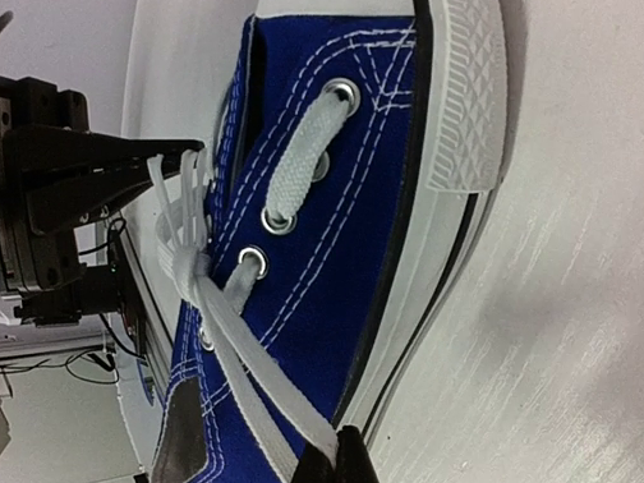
Which is nearer to us in this shot, point (x=92, y=470) or point (x=233, y=4)?
point (x=233, y=4)
Do you think point (x=38, y=60) or point (x=409, y=24) is closer to the camera?
point (x=409, y=24)
Is it point (x=465, y=440) or point (x=640, y=344) that's farther from the camera?
point (x=465, y=440)
What distance is point (x=109, y=400) from the camera at in cm? No need to be exact. Spell it out.
one hundred thirty-four centimetres
